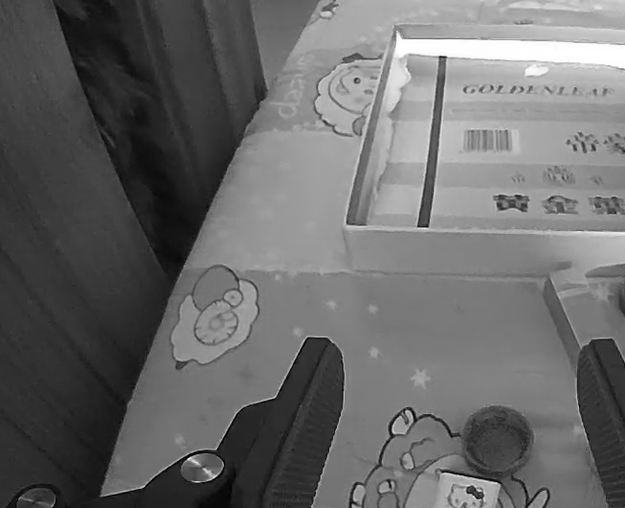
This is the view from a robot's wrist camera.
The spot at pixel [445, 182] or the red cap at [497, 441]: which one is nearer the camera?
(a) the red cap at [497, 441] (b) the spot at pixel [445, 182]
(a) the red cap at [497, 441]
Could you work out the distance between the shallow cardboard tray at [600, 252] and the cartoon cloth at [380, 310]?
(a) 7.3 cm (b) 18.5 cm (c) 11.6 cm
(c) 11.6 cm
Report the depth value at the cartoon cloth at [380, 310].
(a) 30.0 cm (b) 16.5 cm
(a) 30.0 cm
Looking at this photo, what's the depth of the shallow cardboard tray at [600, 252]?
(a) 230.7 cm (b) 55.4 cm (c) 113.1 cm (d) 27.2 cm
(d) 27.2 cm
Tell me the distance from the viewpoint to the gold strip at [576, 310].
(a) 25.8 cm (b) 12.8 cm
(a) 25.8 cm
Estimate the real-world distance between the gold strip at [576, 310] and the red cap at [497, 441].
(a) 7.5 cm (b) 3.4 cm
(a) 7.5 cm
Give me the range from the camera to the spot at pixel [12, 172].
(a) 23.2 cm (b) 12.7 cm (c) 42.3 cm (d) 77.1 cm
(a) 23.2 cm
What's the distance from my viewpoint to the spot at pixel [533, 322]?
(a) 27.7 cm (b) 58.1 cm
(a) 27.7 cm
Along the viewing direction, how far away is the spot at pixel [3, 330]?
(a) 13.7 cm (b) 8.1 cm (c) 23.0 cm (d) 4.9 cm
(c) 23.0 cm
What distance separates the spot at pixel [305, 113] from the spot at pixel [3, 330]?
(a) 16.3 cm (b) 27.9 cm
(b) 27.9 cm
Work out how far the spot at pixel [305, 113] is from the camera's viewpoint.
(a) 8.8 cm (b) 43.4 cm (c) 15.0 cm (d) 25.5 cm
(b) 43.4 cm
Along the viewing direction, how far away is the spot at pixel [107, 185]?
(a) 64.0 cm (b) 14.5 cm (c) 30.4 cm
(c) 30.4 cm
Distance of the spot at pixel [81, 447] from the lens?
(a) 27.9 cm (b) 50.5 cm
(a) 27.9 cm
